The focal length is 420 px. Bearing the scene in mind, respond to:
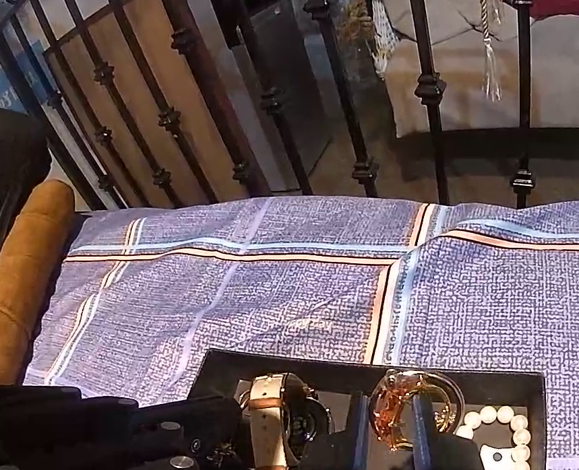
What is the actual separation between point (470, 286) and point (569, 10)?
1.097 meters

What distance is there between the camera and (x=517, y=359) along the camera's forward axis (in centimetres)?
21.1

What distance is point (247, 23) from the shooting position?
50.8cm

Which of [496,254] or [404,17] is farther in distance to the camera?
[404,17]

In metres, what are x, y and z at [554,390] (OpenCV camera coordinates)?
(0.149, 0.087, 0.188)

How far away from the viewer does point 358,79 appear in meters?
1.659

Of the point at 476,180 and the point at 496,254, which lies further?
the point at 476,180

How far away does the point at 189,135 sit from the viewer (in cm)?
73.4

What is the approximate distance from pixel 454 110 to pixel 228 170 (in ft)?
1.757

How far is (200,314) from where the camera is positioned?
324 millimetres

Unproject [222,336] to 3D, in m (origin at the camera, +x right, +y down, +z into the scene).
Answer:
(-0.053, 0.075, 0.307)

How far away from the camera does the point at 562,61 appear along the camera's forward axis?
736 millimetres

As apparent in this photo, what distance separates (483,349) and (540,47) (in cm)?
93.0

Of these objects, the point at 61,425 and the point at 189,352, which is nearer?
the point at 61,425

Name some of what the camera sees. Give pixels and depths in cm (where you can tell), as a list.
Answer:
- iron bed rail (522,64): 37.8 cm
- amber bangle (394,407)

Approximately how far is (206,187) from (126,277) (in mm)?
417

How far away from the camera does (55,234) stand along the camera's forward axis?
48.2 cm

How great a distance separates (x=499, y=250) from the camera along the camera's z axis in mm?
269
